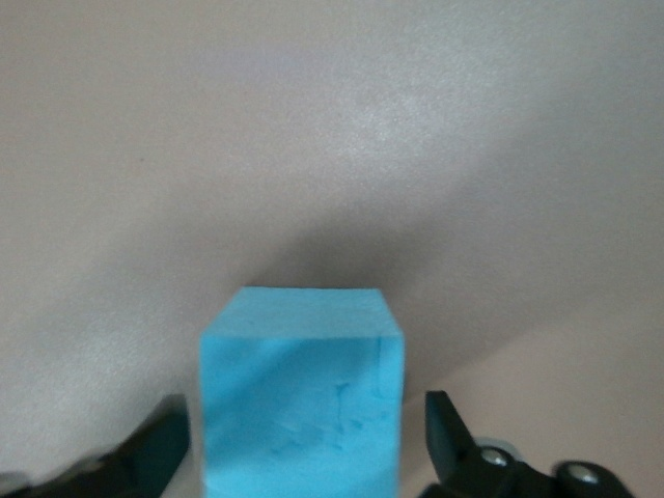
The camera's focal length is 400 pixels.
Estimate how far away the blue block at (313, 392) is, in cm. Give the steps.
True size ≈ 5.8 cm
Endpoints: (202, 392), (402, 392)
Size in pixels = 402 − 202 = 200 px
Depth = focal length × true size ÷ size in pixels = 400 × 5.8 ÷ 200 = 11.6 cm
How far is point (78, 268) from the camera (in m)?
0.172
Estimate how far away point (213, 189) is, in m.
0.167
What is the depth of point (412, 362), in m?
0.177
